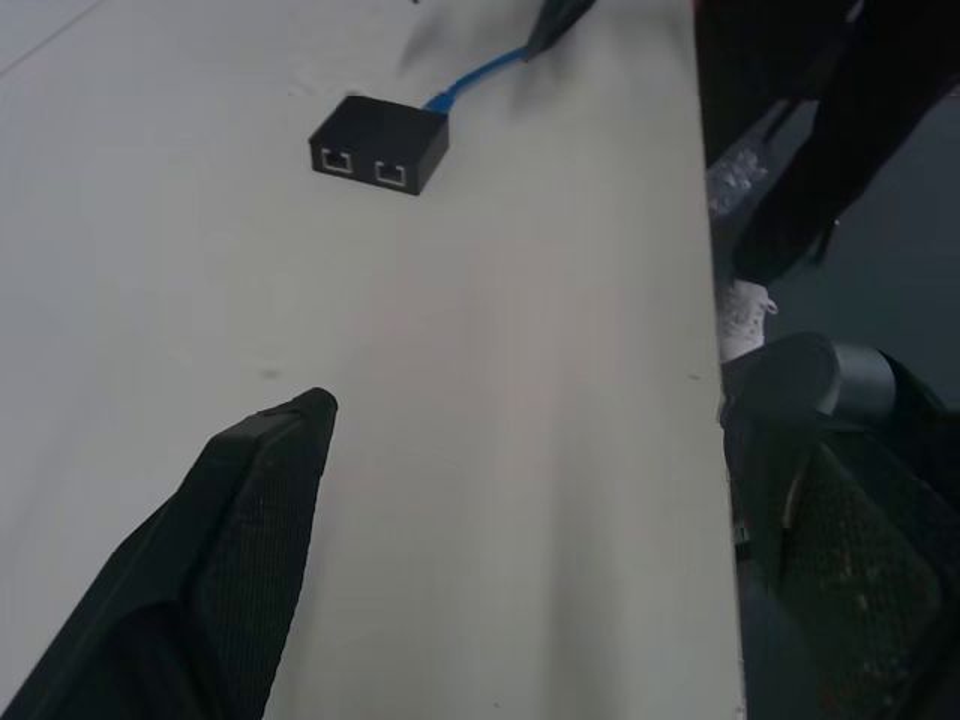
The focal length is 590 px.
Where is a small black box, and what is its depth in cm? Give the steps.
Location: (375, 141)
Edge pixels: (318, 129), (441, 157)
Apparent size = √((441 - 318)² + (157 - 129)²) = 126 px
Physical size ≈ 5.8 cm
Distance from the camera = focal length × physical size / apparent size = 590 × 5.8 / 126 = 27.2 cm
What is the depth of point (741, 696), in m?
0.16
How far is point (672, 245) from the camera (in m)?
0.27
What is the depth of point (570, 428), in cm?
20.3
